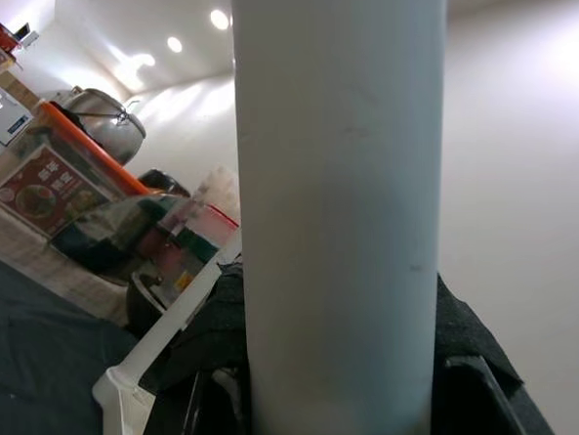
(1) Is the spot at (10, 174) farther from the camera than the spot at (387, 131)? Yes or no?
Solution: yes
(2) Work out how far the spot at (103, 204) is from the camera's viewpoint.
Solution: 1157 mm
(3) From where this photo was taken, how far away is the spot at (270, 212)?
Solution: 63 mm
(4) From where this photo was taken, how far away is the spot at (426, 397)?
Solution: 61 mm
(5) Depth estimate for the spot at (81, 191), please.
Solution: 1120 mm
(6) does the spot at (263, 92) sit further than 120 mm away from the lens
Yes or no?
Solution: no
